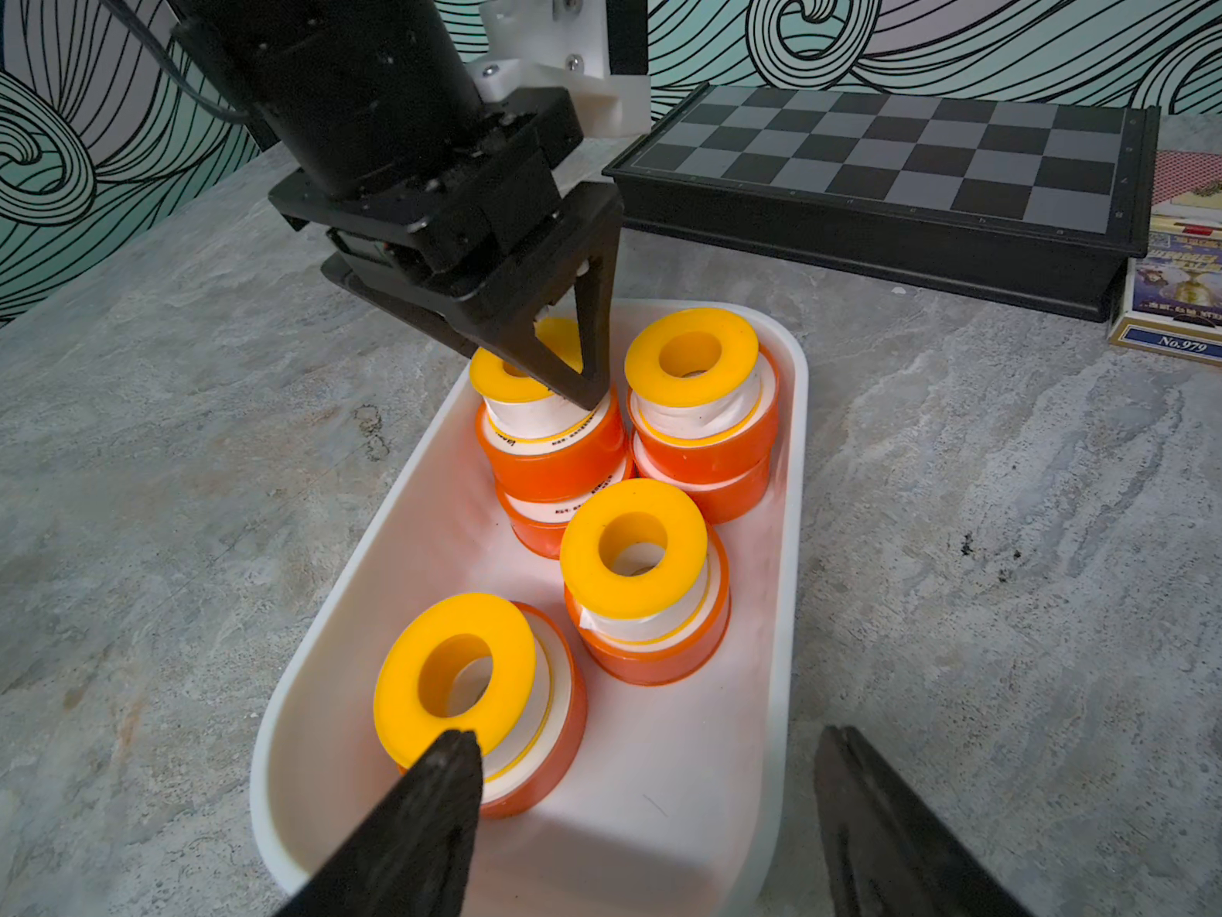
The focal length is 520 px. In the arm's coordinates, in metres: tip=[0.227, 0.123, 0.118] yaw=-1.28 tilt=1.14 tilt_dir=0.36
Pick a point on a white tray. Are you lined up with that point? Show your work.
White tray: pixel (790, 516)
Where the gripper would land, going straight down: (686, 829)
Offset right in the image ≈ 0.044 m
Offset up in the image ≈ 0.079 m
Image right, in the arm's axes = (cos(yaw), sin(yaw)) = (cos(-1.28), sin(-1.28)) = (0.287, -0.958)
Image up, in the arm's axes = (-sin(yaw), cos(yaw)) = (0.958, 0.287)
Move = offset right * image right + offset up * image up = 0.044 * (0.287, -0.958) + 0.079 * (0.958, 0.287) = (0.088, -0.019) m
New position = tip + move = (0.227, 0.123) + (0.088, -0.019) = (0.315, 0.104) m
Distance to move = sqrt(0.088^2 + (-0.019)^2) = 0.090 m
Lined up (within 0.02 m)? 0.090 >= 0.02, so no
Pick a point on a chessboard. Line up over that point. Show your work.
Chessboard: pixel (887, 168)
Where the gripper would land, going straight down: (686, 829)
Offset right in the image ≈ 0.159 m
Offset up in the image ≈ 0.357 m
Image right, in the arm's axes = (cos(yaw), sin(yaw)) = (cos(-1.28), sin(-1.28)) = (0.287, -0.958)
Image up, in the arm's axes = (-sin(yaw), cos(yaw)) = (0.958, 0.287)
Move = offset right * image right + offset up * image up = 0.159 * (0.287, -0.958) + 0.357 * (0.958, 0.287) = (0.388, -0.050) m
New position = tip + move = (0.227, 0.123) + (0.388, -0.050) = (0.615, 0.073) m
Distance to move = sqrt(0.388^2 + (-0.050)^2) = 0.391 m
Lined up before the move (within 0.02 m)? 0.391 >= 0.02, so no
